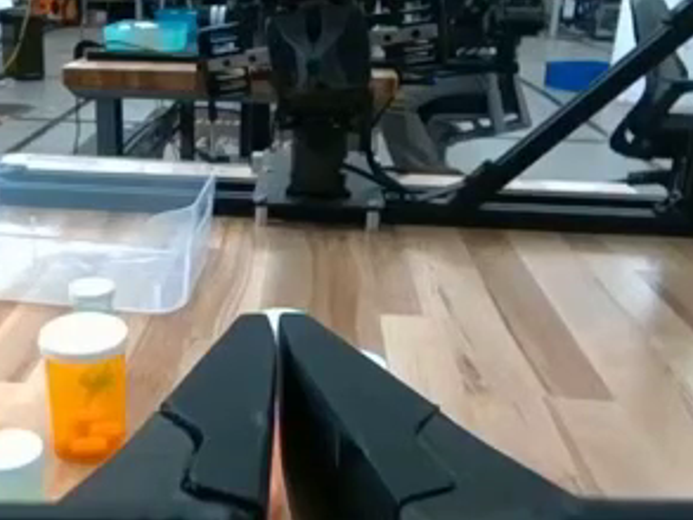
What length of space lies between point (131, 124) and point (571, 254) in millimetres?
1592

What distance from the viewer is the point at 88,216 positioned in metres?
0.73

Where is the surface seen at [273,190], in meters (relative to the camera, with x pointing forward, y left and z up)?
(0.790, 0.078, 0.072)

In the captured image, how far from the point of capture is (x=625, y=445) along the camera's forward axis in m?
0.47

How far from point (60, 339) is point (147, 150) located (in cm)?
184.4

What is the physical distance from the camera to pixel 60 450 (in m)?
0.40

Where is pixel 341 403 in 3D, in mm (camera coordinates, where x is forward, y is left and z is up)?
(80, 1, -14)

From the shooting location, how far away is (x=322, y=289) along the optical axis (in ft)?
2.07

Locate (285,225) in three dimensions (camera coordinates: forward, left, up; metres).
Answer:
(0.767, 0.064, 0.035)

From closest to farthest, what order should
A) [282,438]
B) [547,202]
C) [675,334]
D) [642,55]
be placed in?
[282,438] → [675,334] → [642,55] → [547,202]

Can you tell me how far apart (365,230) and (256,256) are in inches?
5.11

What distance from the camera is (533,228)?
80.0cm

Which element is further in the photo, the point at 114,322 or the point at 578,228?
the point at 578,228

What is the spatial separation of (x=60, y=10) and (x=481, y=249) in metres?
4.82

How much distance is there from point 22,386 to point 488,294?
37.1 centimetres

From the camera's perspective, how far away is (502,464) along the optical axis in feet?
0.23

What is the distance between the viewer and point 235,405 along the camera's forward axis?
76mm

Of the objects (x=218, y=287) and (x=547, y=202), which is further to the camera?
(x=547, y=202)

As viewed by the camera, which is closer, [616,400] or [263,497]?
[263,497]

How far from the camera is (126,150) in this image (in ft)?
6.29

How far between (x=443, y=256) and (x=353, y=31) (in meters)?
0.23

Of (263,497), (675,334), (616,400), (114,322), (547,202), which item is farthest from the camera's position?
(547,202)

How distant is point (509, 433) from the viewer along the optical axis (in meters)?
0.47
